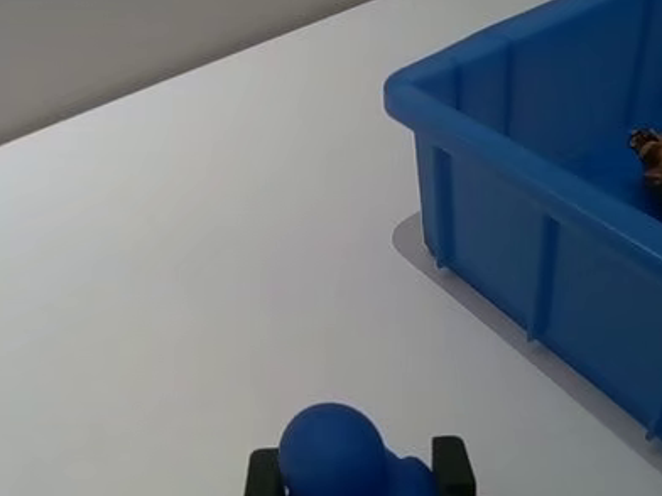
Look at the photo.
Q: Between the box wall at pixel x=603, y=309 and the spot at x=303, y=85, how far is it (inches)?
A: Looks like 9.3 inches.
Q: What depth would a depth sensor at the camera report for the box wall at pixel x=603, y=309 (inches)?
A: Depth: 7.0 inches.
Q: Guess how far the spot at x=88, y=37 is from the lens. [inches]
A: It's about 14.4 inches away.
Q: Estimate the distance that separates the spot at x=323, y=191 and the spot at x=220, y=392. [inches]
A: They're about 4.3 inches apart.
